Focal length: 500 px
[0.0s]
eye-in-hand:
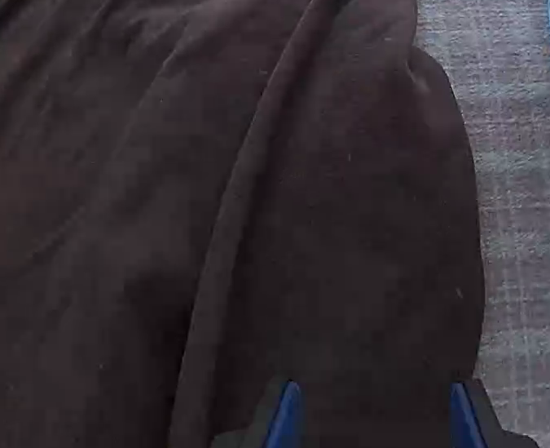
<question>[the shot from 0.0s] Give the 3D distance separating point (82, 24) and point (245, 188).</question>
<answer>16.7 centimeters</answer>
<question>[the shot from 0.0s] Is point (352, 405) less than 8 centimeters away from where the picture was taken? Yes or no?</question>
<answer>no</answer>
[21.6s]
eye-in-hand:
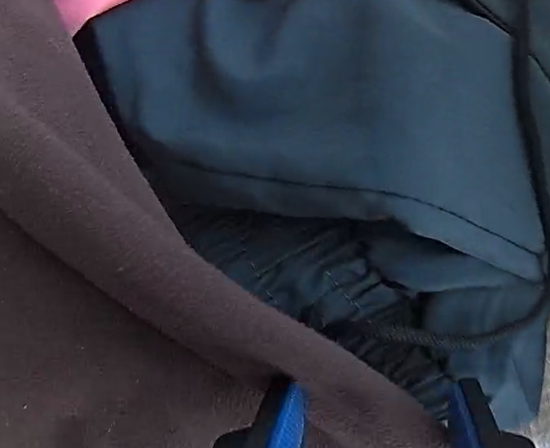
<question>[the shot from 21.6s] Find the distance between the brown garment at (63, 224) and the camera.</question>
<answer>12.0 centimeters</answer>
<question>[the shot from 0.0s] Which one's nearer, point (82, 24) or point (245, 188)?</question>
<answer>point (245, 188)</answer>
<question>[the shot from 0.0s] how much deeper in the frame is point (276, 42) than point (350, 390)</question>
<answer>6.2 centimeters</answer>
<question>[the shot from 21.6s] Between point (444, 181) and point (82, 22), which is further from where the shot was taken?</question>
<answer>point (82, 22)</answer>
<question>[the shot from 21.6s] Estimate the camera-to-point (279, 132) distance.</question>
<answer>15.2 centimeters</answer>
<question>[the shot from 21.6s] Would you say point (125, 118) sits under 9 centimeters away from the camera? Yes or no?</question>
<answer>no</answer>
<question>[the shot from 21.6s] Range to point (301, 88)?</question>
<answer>15.3 centimeters</answer>
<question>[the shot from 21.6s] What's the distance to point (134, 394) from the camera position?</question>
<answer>14.4 centimeters</answer>
